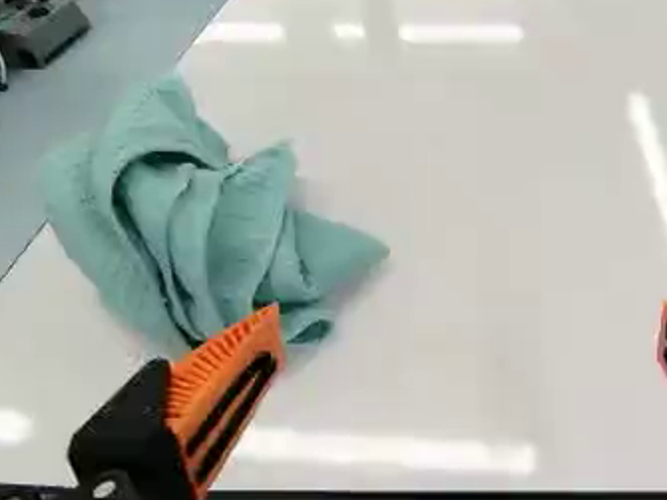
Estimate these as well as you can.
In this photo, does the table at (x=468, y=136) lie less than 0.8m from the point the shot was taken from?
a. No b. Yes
b
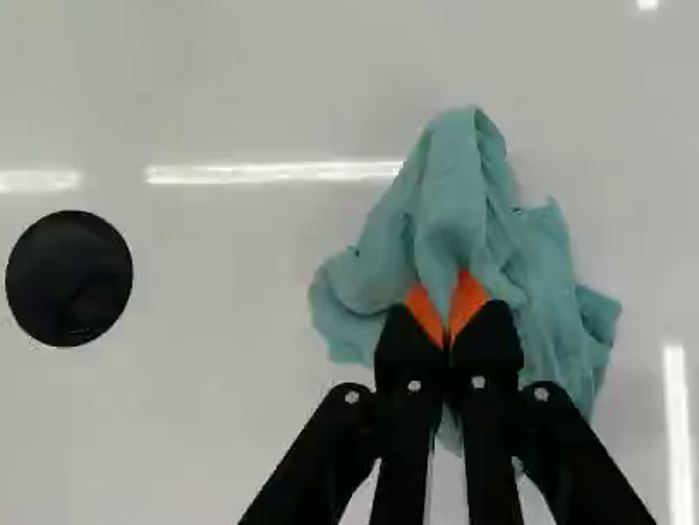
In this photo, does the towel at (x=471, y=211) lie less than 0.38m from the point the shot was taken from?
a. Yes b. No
a
